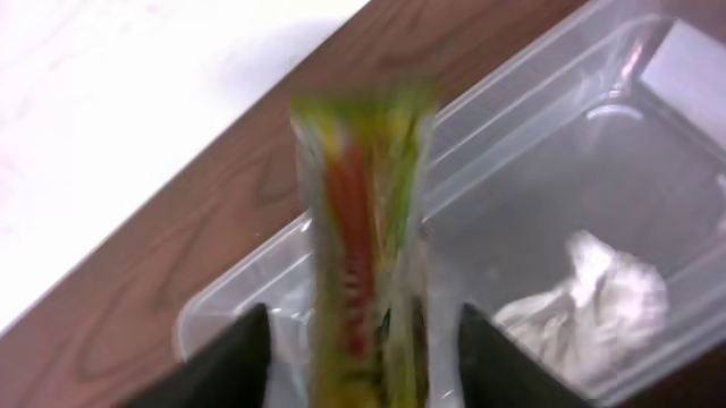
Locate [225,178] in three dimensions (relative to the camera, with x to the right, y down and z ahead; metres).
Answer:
(-0.130, -0.023, 0.356)

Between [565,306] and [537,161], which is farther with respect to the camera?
[537,161]

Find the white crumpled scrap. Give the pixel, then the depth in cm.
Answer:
(590, 305), 21.3 cm

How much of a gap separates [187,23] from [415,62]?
7.37 inches

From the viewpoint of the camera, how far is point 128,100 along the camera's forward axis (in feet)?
0.985

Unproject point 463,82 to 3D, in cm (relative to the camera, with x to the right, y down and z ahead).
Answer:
(8.5, -9.8, 30.0)

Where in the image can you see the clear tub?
(228, 297)

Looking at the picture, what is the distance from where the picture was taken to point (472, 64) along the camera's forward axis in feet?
0.990

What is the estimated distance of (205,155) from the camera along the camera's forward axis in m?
0.374

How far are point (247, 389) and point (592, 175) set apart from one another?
24.3 cm

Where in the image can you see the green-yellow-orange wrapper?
(361,228)

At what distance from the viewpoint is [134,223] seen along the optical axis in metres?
0.380

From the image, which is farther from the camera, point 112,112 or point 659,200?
point 112,112

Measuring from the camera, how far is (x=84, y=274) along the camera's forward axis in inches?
15.12

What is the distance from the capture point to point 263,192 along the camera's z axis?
13.21 inches

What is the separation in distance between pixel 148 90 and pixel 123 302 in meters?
0.205

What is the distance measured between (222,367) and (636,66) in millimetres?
274

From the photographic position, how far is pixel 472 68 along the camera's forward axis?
0.301 meters

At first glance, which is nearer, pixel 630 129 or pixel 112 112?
pixel 630 129

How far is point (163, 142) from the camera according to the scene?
13.70 inches
